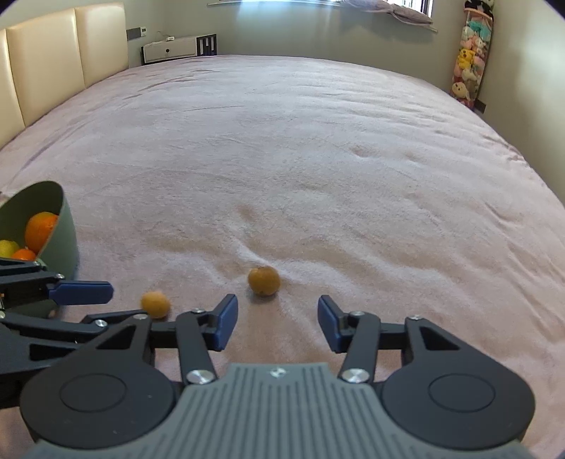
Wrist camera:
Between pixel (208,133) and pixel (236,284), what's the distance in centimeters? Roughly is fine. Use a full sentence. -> The segment joining pixel (208,133) and pixel (236,284) has a length of 35 centimeters.
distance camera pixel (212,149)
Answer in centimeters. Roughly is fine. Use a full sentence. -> The distance from the camera to pixel (212,149) is 42 centimeters.
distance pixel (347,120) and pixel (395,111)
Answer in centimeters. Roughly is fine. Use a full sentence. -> Measured in 3D, the distance from pixel (347,120) to pixel (395,111) is 22 centimeters.
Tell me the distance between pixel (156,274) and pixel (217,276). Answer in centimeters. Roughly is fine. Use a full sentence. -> Pixel (217,276) lies at a distance from pixel (156,274) of about 6 centimeters.
